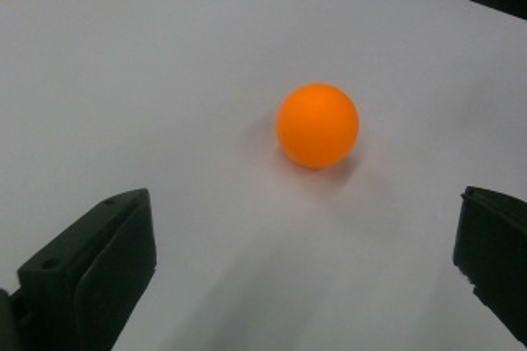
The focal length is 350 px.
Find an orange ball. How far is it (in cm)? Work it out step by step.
Position in the image: (318, 113)
Opposite edges: (317, 84), (317, 167)
Size in the image = 167 − 84 = 83 px
Real size ≈ 3.8 cm
Depth = focal length × real size / size in the image = 350 × 3.8 / 83 = 16.0 cm
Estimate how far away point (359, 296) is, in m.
0.142
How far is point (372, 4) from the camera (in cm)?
30.6
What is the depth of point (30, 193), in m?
0.157
